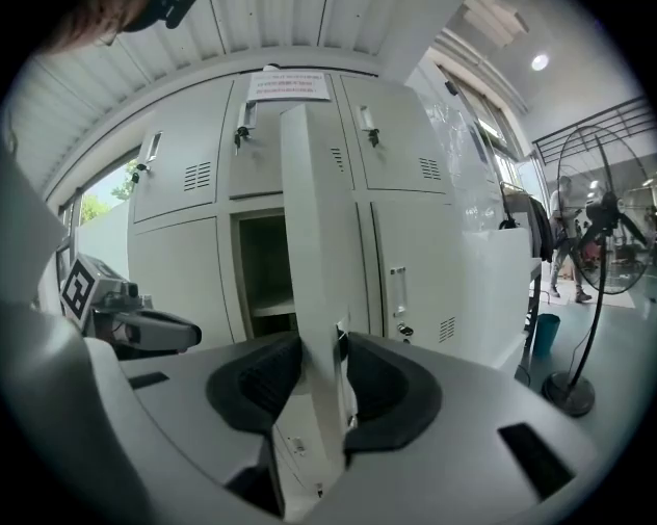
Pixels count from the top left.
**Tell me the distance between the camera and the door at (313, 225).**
9.5 centimeters

